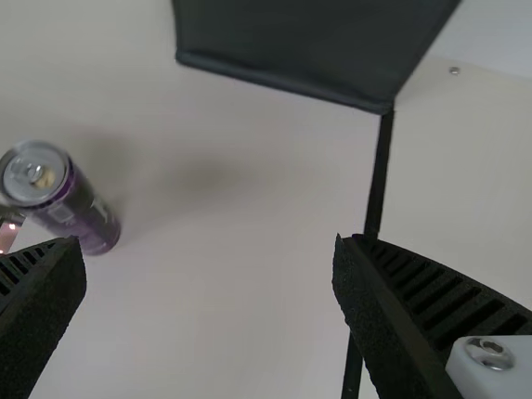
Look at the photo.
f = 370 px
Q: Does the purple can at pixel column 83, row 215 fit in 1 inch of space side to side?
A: no
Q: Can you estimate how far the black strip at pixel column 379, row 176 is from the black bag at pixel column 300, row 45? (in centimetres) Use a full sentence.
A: The estimated distance from the black strip at pixel column 379, row 176 to the black bag at pixel column 300, row 45 is 18.4 centimetres.
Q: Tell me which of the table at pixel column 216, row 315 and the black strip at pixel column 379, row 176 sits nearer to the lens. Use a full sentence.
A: Of the two, the table at pixel column 216, row 315 and the black strip at pixel column 379, row 176, the one nearest the camera is the table.
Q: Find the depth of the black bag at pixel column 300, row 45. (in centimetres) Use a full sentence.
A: The black bag at pixel column 300, row 45 is at a depth of 42.1 centimetres.
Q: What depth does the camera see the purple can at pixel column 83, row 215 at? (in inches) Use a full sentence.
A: The z-distance from the camera to the purple can at pixel column 83, row 215 is 12.1 inches.
